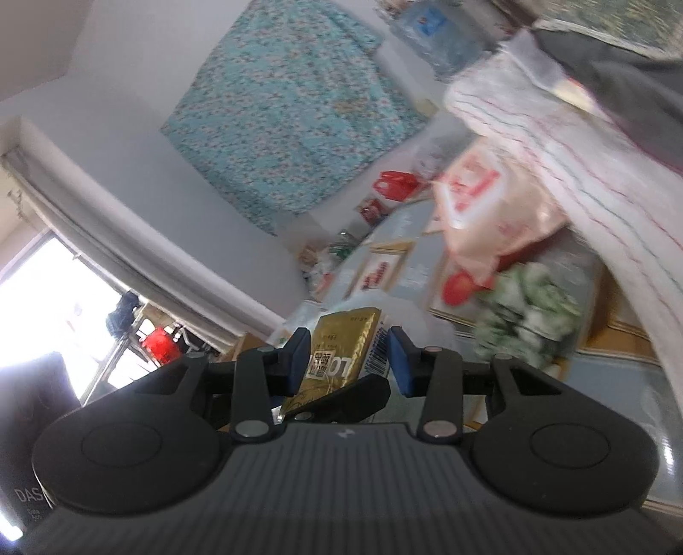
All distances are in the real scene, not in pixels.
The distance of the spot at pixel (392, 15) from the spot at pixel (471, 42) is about 407 millimeters.
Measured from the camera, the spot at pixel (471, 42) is 1193 millimeters away.
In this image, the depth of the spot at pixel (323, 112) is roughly 1558 millimeters.
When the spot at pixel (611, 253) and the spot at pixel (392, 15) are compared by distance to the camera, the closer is the spot at pixel (611, 253).
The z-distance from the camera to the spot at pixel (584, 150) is 170 millimeters.
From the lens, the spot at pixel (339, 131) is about 1610 millimeters away.
